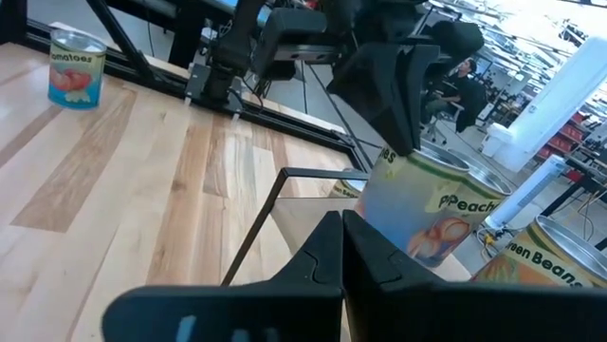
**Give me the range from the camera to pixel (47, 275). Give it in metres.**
0.277 m

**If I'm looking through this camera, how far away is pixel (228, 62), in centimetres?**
63.1 cm

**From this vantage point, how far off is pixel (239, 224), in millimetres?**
438 mm

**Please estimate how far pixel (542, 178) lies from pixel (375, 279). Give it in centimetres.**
385.2 cm

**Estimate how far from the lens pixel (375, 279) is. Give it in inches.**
2.5 in

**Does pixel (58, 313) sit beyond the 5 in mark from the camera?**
Yep

